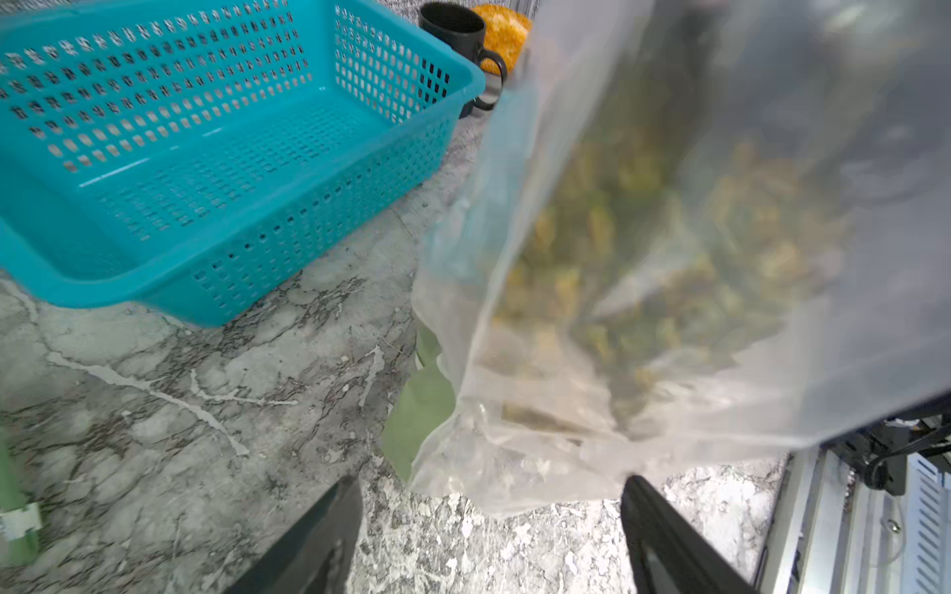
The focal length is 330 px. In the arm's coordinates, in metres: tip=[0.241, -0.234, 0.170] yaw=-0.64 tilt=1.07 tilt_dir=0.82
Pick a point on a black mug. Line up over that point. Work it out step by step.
Black mug: pixel (467, 40)
Spot straight below the gripper: (438, 517)
Gap right in the picture ≈ -0.011 m (measured parallel to the ground, though from here the point appears right of the landing spot)
Gap up in the picture ≈ 0.437 m
Picture right, in the arm's axes = (cos(yaw), sin(yaw)) = (cos(-0.64), sin(-0.64)) = (0.802, -0.597)
Picture up, in the arm's axes = (-sin(yaw), cos(yaw)) = (0.597, 0.802)
Move = gap right × picture right + gap up × picture up = -0.011 × (0.802, -0.597) + 0.437 × (0.597, 0.802) = (0.252, 0.357) m
New position = tip + move = (0.241, -0.234) + (0.252, 0.357) = (0.493, 0.123) m
Distance to move = √(0.252² + 0.357²) = 0.437 m
Already lined up (within 0.02 m)? 0.437 ≥ 0.02, so no
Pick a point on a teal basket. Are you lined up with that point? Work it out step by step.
Teal basket: pixel (213, 134)
Spot straight below the gripper: (438, 517)
Gap right in the picture ≈ -0.266 m
Gap up in the picture ≈ 0.322 m
Picture right, in the arm's axes = (cos(yaw), sin(yaw)) = (cos(-0.64), sin(-0.64)) = (0.802, -0.597)
Picture up, in the arm's axes = (-sin(yaw), cos(yaw)) = (0.597, 0.802)
Move = gap right × picture right + gap up × picture up = -0.266 × (0.802, -0.597) + 0.322 × (0.597, 0.802) = (-0.021, 0.417) m
New position = tip + move = (0.241, -0.234) + (-0.021, 0.417) = (0.220, 0.183) m
Distance to move = √((-0.021)² + 0.417²) = 0.418 m
Lined up (within 0.02 m)? 0.418 ≥ 0.02, so no
